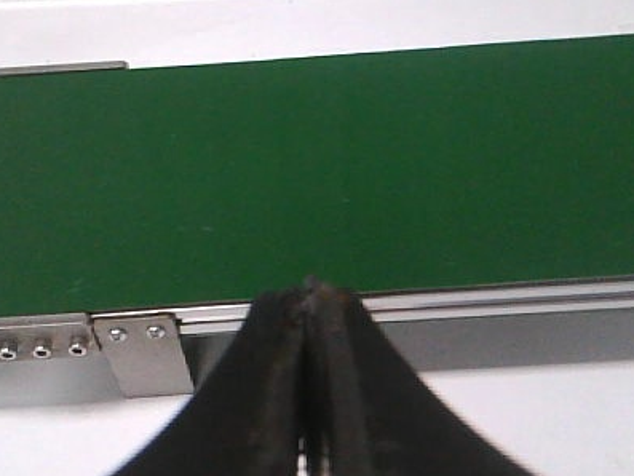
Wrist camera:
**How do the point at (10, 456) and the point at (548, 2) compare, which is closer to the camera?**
The point at (10, 456).

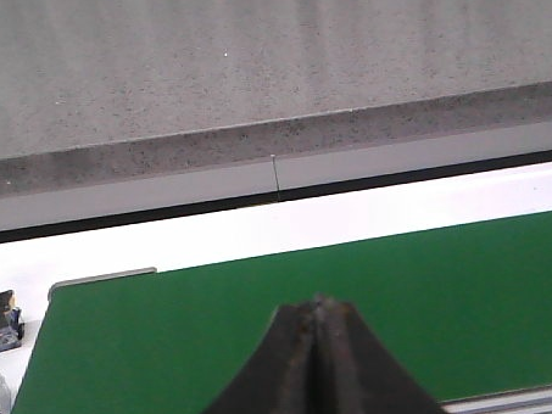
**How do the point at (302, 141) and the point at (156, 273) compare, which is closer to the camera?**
The point at (156, 273).

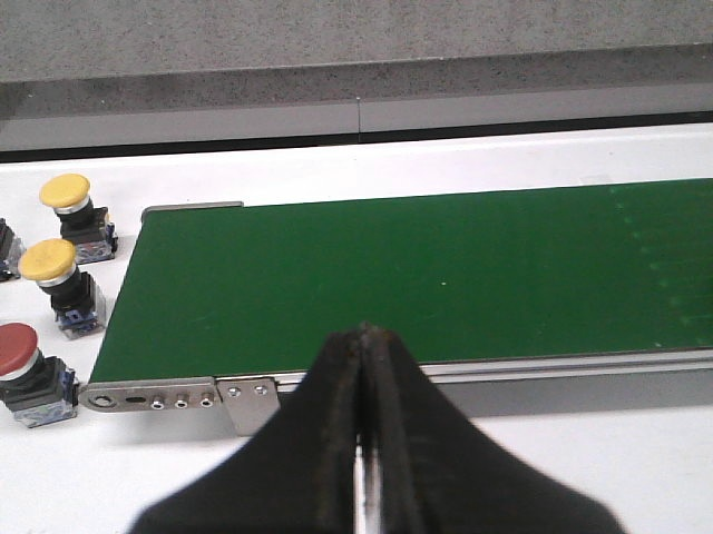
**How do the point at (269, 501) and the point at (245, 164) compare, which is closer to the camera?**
The point at (269, 501).

